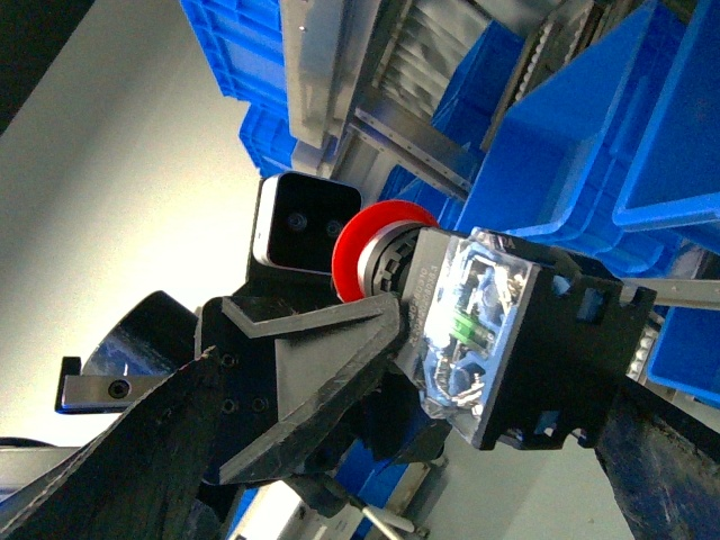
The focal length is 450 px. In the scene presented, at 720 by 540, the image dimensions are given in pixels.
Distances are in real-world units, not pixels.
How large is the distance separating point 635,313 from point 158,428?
8.9cm

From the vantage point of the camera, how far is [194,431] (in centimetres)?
8.7

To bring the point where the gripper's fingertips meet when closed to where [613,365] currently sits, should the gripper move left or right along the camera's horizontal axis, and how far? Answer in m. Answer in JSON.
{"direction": "right", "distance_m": 0.041}

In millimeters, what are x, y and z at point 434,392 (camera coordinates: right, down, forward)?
(16, 25, 93)

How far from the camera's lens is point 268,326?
132 millimetres

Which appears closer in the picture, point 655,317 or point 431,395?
point 431,395

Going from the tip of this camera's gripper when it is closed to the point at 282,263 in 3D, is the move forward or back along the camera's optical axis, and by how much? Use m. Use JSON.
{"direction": "forward", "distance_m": 0.087}

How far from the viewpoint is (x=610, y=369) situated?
0.281ft

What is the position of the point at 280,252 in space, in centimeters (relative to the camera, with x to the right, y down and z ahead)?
(-3.3, -0.9, 18.7)

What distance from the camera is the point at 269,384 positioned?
0.510ft

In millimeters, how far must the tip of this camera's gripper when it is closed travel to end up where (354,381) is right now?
13

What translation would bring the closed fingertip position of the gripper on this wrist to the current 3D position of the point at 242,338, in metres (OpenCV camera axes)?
(-0.048, 0.000, 0.055)

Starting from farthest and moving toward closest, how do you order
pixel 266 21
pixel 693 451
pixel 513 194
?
pixel 513 194 → pixel 266 21 → pixel 693 451

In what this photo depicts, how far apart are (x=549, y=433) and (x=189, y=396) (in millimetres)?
70

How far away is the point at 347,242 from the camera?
144 millimetres

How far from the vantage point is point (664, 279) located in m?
0.52

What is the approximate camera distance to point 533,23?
153.8 cm

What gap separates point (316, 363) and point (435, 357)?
42 millimetres

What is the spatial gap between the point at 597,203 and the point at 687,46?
6.57 inches

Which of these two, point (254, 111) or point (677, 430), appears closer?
point (677, 430)

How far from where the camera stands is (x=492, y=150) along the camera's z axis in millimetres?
880

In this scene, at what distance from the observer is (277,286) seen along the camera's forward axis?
18.8cm

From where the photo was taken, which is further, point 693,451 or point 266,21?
point 266,21

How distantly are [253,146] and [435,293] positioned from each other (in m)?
1.10

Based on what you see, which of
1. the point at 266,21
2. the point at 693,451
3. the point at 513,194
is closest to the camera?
the point at 693,451

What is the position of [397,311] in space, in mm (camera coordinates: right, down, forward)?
(9, 9, 106)
